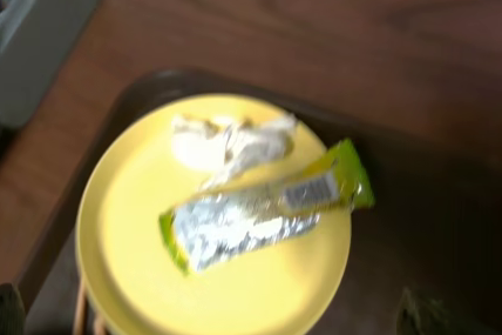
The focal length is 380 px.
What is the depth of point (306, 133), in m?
0.261
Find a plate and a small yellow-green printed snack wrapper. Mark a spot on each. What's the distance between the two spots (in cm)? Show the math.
Plate: pixel (210, 322), depth: about 25.0 cm
Small yellow-green printed snack wrapper: pixel (228, 222), depth: about 24.6 cm
Gap in the image plane: about 6.7 cm
Depth gap = 25.0 - 24.6 = 0.4 cm
Straight-line distance = sqrt(gap in the image plane^2 + depth gap^2) = sqrt(6.7^2 + 0.4^2) = 6.7 cm
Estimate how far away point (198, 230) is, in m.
0.251
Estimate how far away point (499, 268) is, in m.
0.234
